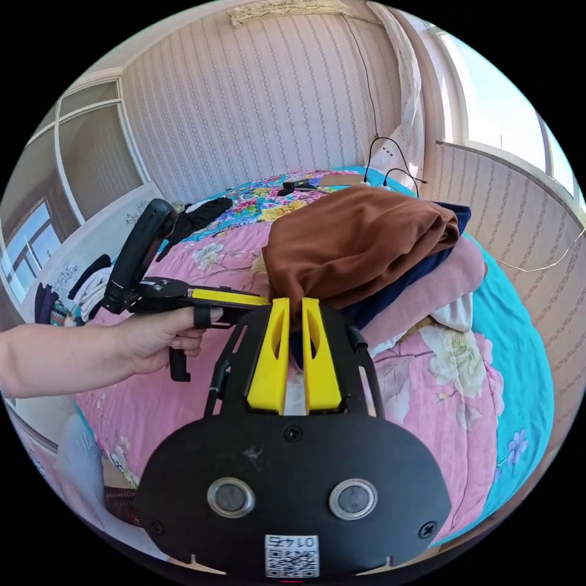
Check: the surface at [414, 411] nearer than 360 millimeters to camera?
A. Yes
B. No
A
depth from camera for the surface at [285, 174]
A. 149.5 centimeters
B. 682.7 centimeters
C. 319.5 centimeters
A
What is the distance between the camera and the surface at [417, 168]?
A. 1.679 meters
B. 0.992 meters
B
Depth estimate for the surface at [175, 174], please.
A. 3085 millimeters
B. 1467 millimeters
B
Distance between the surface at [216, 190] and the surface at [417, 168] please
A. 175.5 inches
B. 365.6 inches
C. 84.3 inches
C
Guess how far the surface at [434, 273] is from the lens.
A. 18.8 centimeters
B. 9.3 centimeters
A
